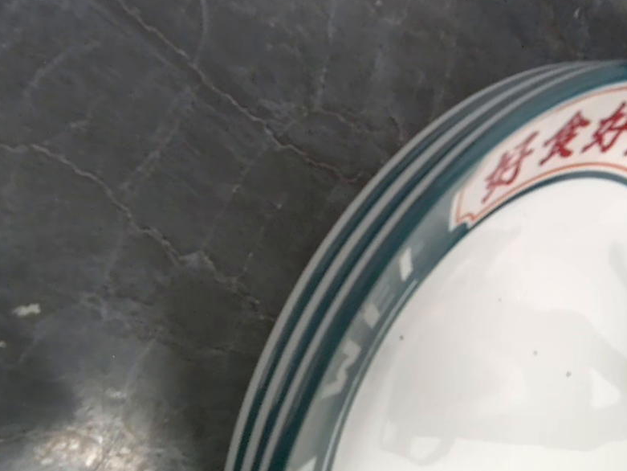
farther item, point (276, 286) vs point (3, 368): point (276, 286)
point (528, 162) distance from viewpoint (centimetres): 12.3
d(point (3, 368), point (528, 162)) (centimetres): 11.7
